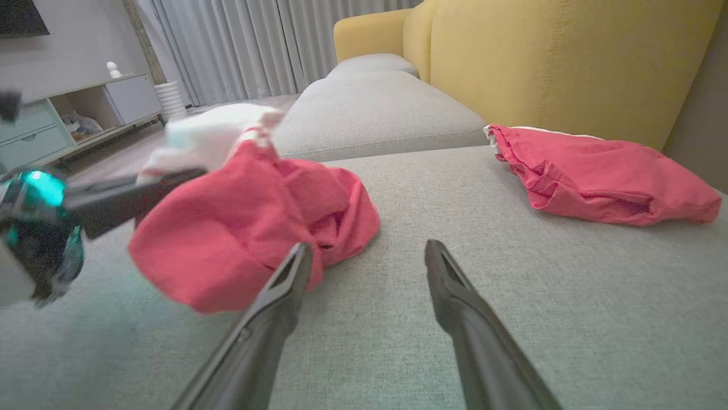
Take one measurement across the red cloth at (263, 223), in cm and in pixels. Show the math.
Real size ≈ 14.4 cm
Opposite edges: (163, 292), (343, 170)
Apparent size = √((343 - 163)² + (292 - 170)²) = 217 px
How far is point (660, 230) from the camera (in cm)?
22.0
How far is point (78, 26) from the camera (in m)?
2.182
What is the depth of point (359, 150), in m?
0.603
